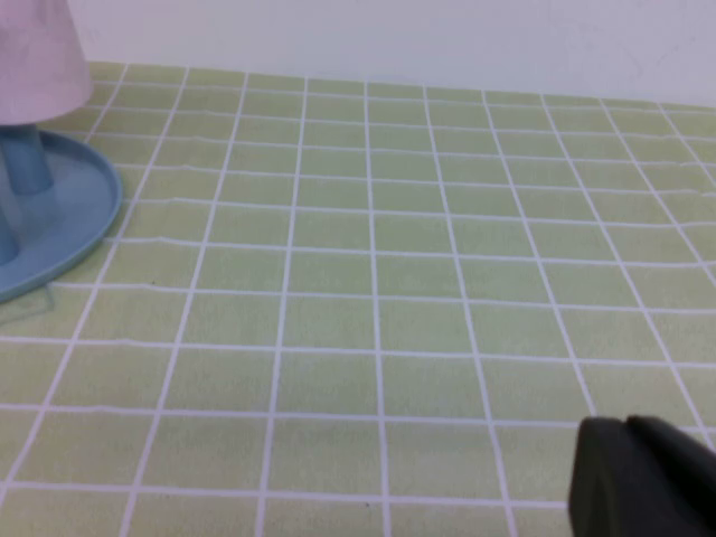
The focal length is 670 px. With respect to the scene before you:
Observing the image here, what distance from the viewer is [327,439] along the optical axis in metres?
0.29

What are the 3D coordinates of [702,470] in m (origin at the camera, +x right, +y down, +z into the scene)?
(0.048, 0.026, 0.092)

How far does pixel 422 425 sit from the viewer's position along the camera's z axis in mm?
305

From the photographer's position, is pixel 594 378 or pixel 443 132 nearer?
pixel 594 378

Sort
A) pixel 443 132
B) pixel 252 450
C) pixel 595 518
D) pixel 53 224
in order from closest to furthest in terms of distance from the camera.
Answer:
pixel 595 518 < pixel 252 450 < pixel 53 224 < pixel 443 132

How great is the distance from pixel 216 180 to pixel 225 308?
0.408 ft

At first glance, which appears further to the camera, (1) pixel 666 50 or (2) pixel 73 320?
(1) pixel 666 50

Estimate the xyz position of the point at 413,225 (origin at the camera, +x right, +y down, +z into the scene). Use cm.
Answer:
(4.0, -3.2, 42.4)

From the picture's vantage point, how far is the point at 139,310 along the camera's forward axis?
0.35m

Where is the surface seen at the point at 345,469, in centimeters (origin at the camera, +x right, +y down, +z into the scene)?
(-0.2, 8.1, 28.4)

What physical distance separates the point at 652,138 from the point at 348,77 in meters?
0.25

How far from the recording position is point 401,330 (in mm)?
350

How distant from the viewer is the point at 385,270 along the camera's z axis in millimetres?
388

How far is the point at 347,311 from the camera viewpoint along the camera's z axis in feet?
1.18

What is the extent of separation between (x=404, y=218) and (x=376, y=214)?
0.02 metres

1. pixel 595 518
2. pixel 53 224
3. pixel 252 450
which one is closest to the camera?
pixel 595 518

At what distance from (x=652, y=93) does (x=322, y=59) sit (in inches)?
11.20

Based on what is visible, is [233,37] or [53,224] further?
[233,37]

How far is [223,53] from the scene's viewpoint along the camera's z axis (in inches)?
22.15

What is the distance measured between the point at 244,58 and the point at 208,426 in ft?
1.21

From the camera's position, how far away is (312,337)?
0.34 m

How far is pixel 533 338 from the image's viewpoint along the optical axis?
35.4 cm

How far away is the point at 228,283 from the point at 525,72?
0.34m
